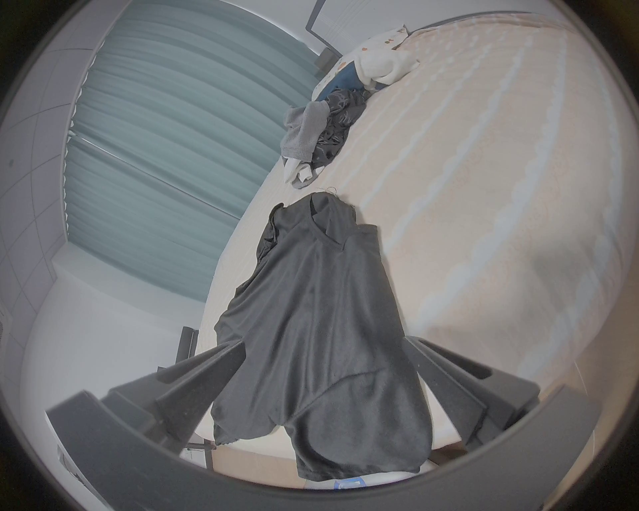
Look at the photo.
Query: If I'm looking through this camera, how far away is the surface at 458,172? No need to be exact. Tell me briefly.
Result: Estimated at 5 inches.
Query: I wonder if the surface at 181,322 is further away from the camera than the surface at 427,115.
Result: Yes.
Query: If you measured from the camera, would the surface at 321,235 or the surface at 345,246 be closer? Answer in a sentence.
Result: The surface at 345,246 is the nearer one.
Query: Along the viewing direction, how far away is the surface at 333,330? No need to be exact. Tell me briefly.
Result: About 7 inches from the camera.
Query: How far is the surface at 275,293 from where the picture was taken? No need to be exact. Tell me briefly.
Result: Estimated at 12 inches.
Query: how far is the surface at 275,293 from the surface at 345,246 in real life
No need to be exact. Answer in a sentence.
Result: That's roughly 7 inches.
